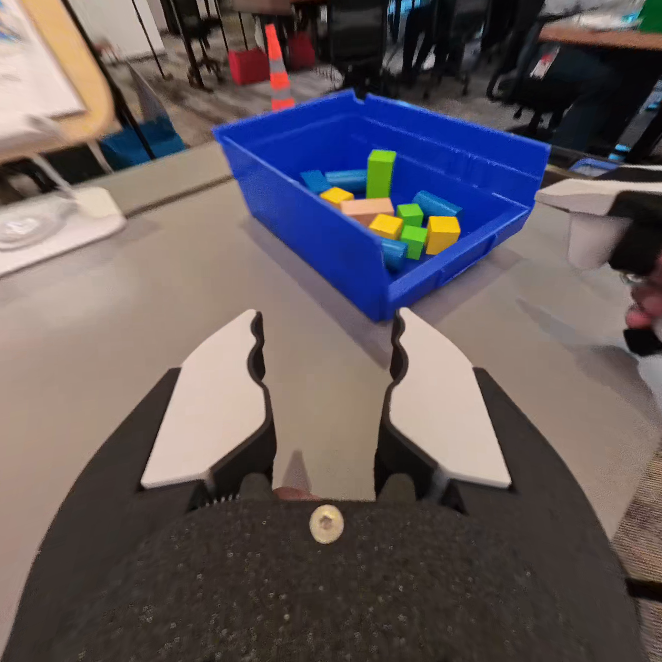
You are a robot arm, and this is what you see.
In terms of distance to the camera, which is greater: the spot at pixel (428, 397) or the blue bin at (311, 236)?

the blue bin at (311, 236)

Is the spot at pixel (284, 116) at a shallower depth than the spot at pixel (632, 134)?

yes

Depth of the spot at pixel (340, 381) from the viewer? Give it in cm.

23.1 cm

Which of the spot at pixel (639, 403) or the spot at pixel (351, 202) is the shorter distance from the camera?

the spot at pixel (639, 403)

